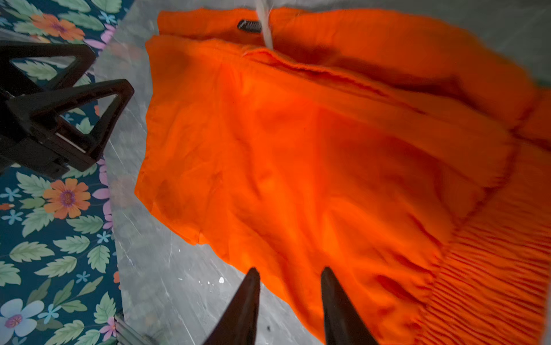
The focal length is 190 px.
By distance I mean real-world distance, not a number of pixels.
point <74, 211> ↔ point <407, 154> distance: 826 millimetres
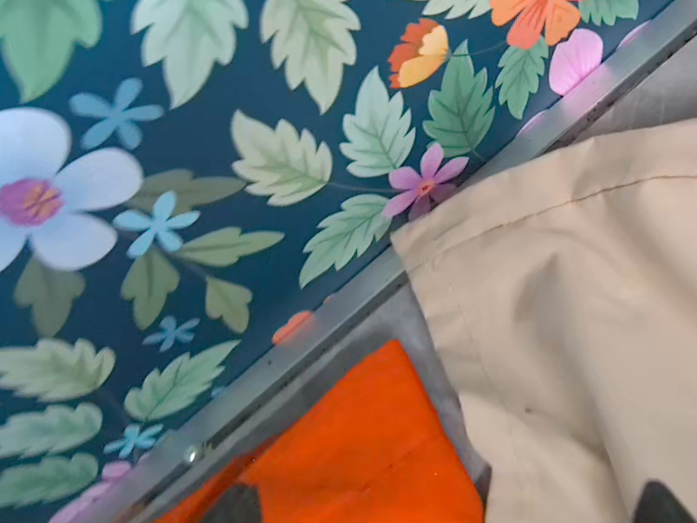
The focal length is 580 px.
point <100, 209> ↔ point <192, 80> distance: 75 millimetres
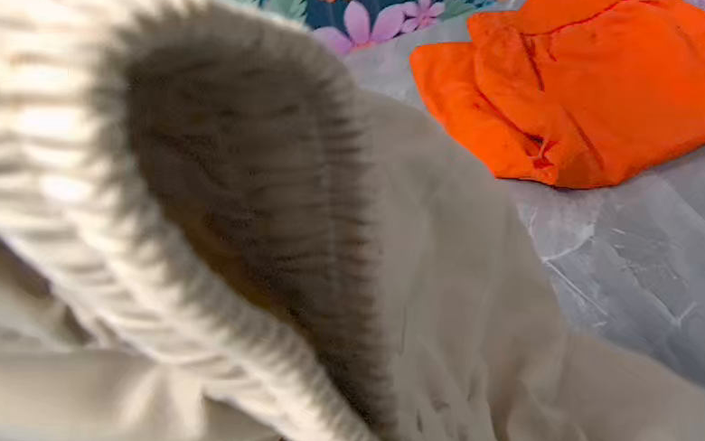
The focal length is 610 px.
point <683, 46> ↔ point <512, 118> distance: 196 millimetres
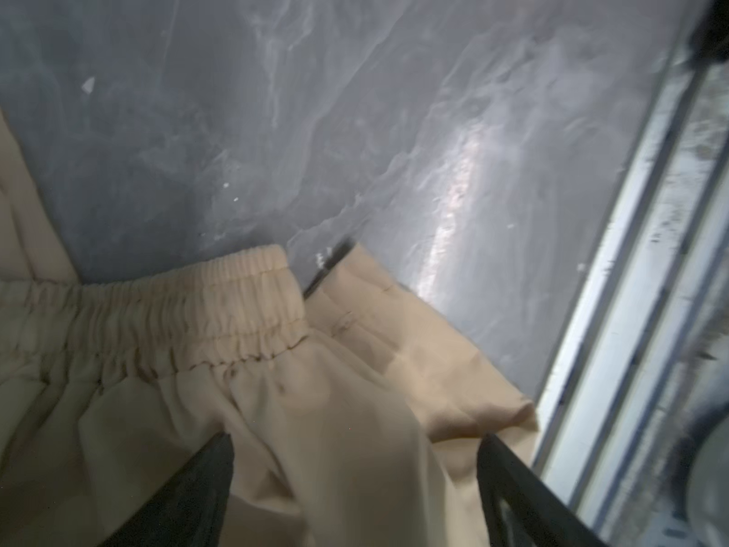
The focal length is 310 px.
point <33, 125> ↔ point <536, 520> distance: 199 millimetres
